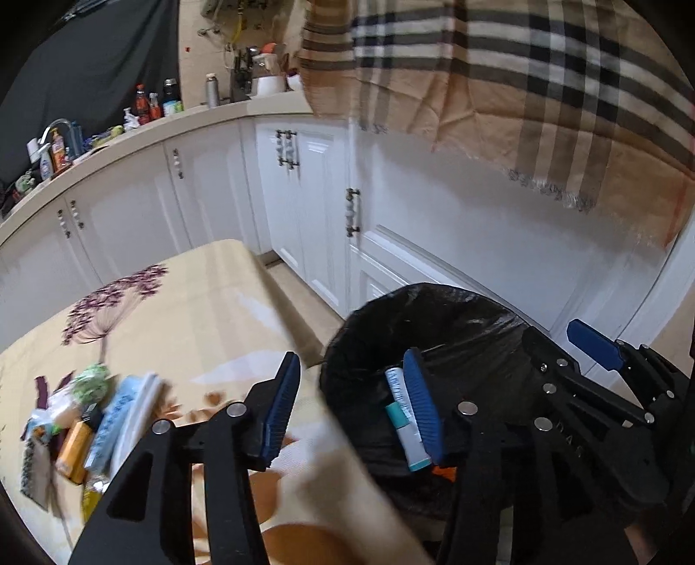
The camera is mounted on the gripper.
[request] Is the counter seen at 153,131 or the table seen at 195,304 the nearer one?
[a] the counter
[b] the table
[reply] [b] the table
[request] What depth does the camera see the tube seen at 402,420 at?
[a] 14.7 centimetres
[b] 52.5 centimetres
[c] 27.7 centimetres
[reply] [c] 27.7 centimetres
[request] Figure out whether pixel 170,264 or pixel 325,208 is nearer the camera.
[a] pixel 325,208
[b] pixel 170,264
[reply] [b] pixel 170,264
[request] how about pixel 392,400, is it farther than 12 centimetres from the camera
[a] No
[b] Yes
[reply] [b] Yes
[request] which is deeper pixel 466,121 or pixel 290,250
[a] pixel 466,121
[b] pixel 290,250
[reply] [b] pixel 290,250
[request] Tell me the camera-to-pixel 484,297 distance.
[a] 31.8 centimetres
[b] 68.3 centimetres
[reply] [a] 31.8 centimetres
